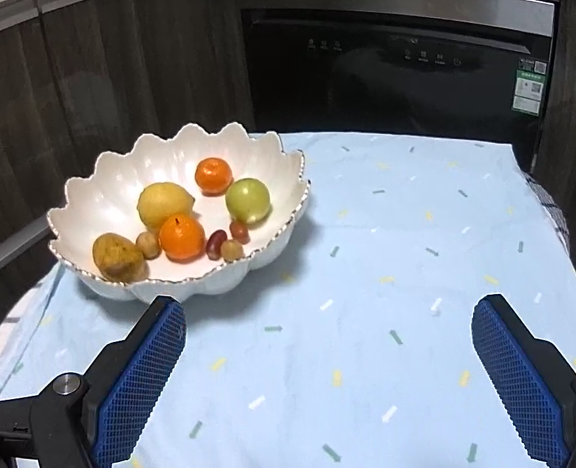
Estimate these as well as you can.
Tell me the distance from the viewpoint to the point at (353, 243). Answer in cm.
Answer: 40.8 centimetres
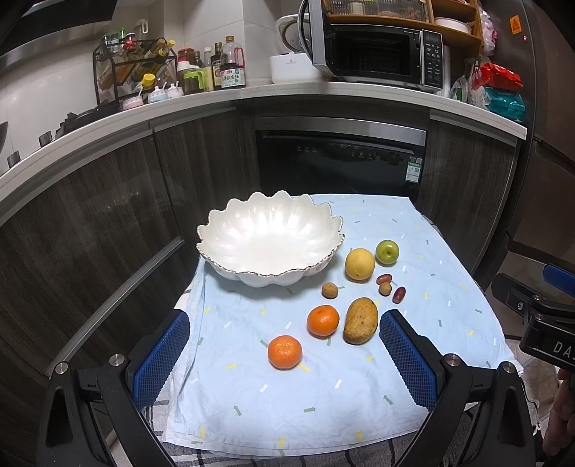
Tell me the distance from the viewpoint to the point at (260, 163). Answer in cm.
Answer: 86.0 centimetres
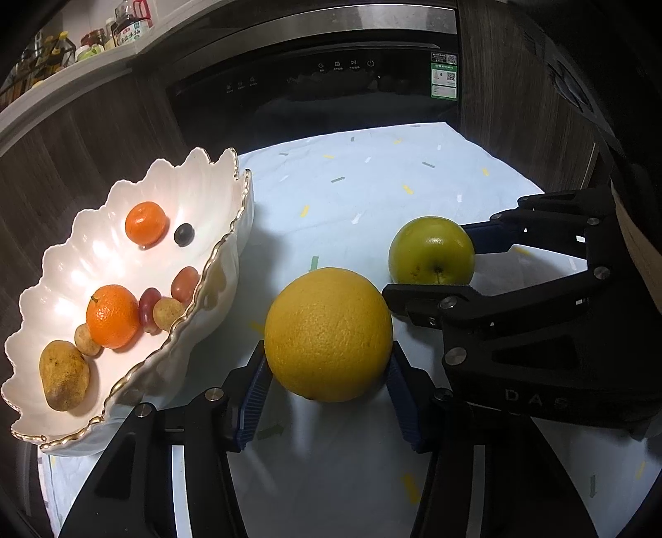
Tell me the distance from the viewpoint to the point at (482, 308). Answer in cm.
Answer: 7.4 centimetres
